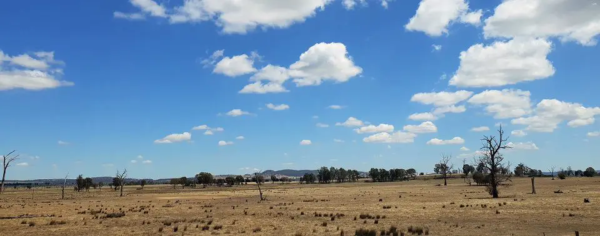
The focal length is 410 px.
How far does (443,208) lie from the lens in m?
41.1

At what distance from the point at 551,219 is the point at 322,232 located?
16.8 meters

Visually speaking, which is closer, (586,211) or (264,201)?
(586,211)

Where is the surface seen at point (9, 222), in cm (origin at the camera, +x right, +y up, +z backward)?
(-2450, -883, -3500)

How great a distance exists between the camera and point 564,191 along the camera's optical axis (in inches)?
2456

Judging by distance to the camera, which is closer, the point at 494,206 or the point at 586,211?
the point at 586,211

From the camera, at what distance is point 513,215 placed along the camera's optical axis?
33.0 m

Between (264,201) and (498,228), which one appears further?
(264,201)

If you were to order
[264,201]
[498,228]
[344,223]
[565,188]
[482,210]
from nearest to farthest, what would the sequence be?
[498,228] → [344,223] → [482,210] → [264,201] → [565,188]

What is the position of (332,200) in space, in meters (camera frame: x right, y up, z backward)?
(4.76, -12.01, -60.12)

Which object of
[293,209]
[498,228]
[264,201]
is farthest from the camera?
[264,201]

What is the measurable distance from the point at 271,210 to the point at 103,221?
1682 cm

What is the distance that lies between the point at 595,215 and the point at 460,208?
1183 centimetres

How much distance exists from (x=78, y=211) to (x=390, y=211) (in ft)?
110

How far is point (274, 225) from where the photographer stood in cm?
3111

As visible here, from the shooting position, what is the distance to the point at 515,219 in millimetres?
30266

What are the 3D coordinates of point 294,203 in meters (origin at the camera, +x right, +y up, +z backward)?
(-0.71, -11.47, -55.38)

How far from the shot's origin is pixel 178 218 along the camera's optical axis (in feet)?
123

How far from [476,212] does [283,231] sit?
18.4 m

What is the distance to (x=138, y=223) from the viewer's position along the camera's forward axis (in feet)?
110

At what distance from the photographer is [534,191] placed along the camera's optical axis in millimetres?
62906

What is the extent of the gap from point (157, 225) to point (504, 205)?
33386 mm

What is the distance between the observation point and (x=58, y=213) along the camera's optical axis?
1714 inches
